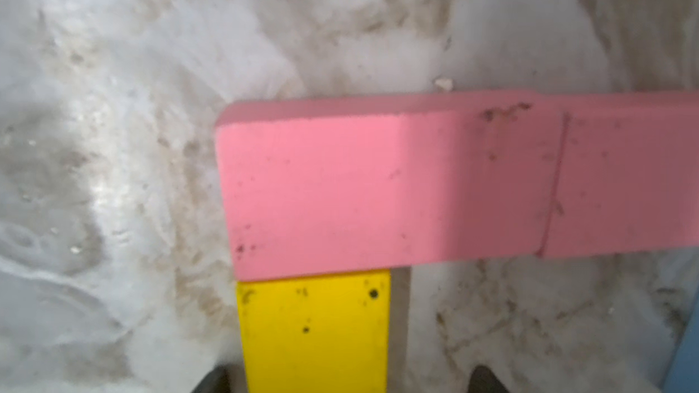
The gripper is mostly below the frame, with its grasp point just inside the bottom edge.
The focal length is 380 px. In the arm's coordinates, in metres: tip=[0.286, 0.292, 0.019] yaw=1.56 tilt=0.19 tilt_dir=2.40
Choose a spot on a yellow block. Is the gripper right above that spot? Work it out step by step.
Yellow block: at (315, 383)
Going straight down, the gripper lands at: (352, 389)
Gap right in the picture: about -0.009 m
Gap up in the picture: about 0.014 m
Picture right, in the arm's axes = (cos(yaw), sin(yaw)) = (cos(1.56), sin(1.56)) = (0.011, 1.000)
Picture up, in the arm's axes = (-sin(yaw), cos(yaw)) = (-1.000, 0.011)
Move = gap right * picture right + gap up * picture up = -0.009 * (0.011, 1.000) + 0.014 * (-1.000, 0.011) = (-0.014, -0.009) m
Target = tip + move = (0.286, 0.292) + (-0.014, -0.009) = (0.272, 0.283) m
Length of the move = sqrt((-0.014)^2 + (-0.009)^2) = 0.017 m
Lined up (within 0.02 m)? 0.017 < 0.02, so yes
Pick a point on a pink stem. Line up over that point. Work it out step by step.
Pink stem: at (517, 179)
Going straight down, the gripper lands at: (352, 389)
Gap right in the picture: about 0.028 m
Gap up in the picture: about 0.056 m
Picture right, in the arm's axes = (cos(yaw), sin(yaw)) = (cos(1.56), sin(1.56)) = (0.011, 1.000)
Picture up, in the arm's axes = (-sin(yaw), cos(yaw)) = (-1.000, 0.011)
Move = gap right * picture right + gap up * picture up = 0.028 * (0.011, 1.000) + 0.056 * (-1.000, 0.011) = (-0.056, 0.029) m
Target = tip + move = (0.286, 0.292) + (-0.056, 0.029) = (0.230, 0.321) m
Length of the move = sqrt((-0.056)^2 + 0.029^2) = 0.063 m
Lined up before moving (within 0.02 m)? 0.063 >= 0.02, so no
